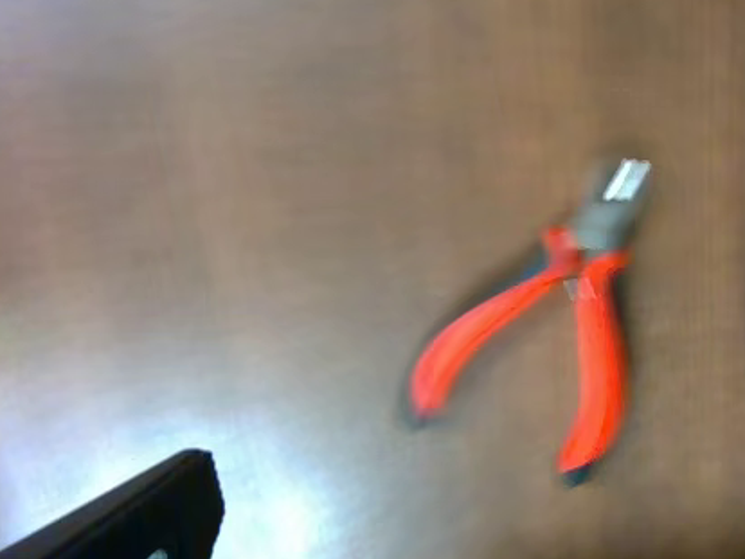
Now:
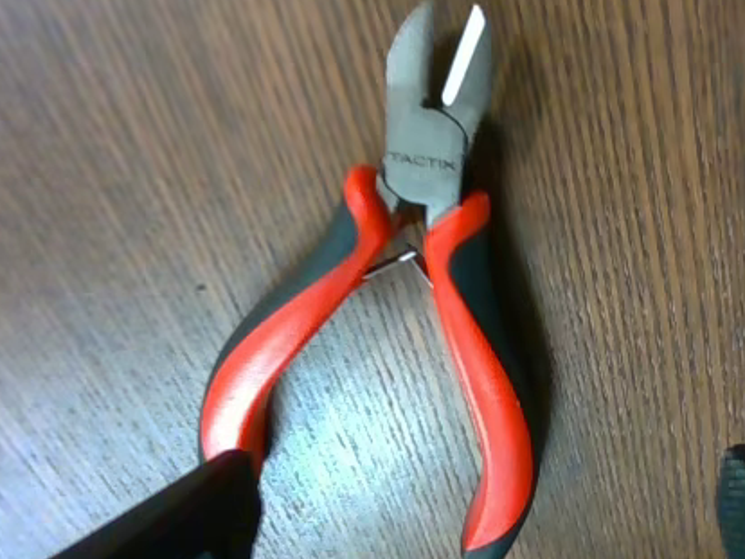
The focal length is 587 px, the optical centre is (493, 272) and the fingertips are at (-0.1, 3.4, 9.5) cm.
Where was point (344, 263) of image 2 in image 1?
[535, 277]
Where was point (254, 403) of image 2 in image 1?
[453, 359]
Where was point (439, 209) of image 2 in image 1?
[599, 251]
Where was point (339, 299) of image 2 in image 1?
[524, 299]
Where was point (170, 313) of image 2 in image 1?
[404, 303]
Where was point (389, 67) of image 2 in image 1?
[582, 179]
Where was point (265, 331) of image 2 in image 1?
[476, 313]
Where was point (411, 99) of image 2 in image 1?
[592, 197]
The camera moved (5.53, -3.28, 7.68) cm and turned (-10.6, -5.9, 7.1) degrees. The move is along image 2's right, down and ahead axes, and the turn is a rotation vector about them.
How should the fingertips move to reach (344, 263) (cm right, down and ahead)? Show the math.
In image 1: (535, 277)
Lens distortion: small
Without the rotation = (535, 277) rotated by (10.6, 5.9, -7.1) degrees = (591, 158)
Shift in x = 591 - 344 = 247 px
Pixels from centre = 591 - 493 = 98 px
Depth = (focal length * move right - pixels from centre * move ahead) / shift = (587 * 5.53 - 98 * 7.68) / 247 = (3246.11 - 752.64) / 247 = 2493.47 / 247 = 10.1 cm
Right of the camera = (x - centre x) * depth / focal length = (344 - 493) * 10.1 / 587 = -2.6 cm
Down from the camera = (y - centre y) * depth / focal length = (263 - 272) * 10.1 / 587 = -0.2 cm
From the fingertips = (right, down, depth) - fingertips = (-2.6, -0.2, 10.1) - (-0.1, 3.4, 9.5) = (-2.5, -3.6, 0.6) cm
Between the fingers? no
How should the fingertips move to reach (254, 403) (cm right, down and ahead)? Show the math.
In image 1: (453, 359)
Lens distortion: small
Without the rotation = (453, 359) rotated by (10.6, 5.9, -7.1) degrees = (518, 250)
Shift in x = 518 - 254 = 264 px
Pixels from centre = 518 - 493 = 25 px
Depth = (focal length * move right - pixels from centre * move ahead) / shift = (587 * 5.53 - 25 * 7.68) / 264 = (3246.11 - 192) / 264 = 3054.11 / 264 = 11.6 cm
Right of the camera = (x - centre x) * depth / focal length = (254 - 493) * 11.6 / 587 = -4.7 cm
Down from the camera = (y - centre y) * depth / focal length = (403 - 272) * 11.6 / 587 = 2.6 cm
From the fingertips = (right, down, depth) - fingertips = (-4.7, 2.6, 11.6) - (-0.1, 3.4, 9.5) = (-4.6, -0.8, 2.1) cm
Between the fingers? no
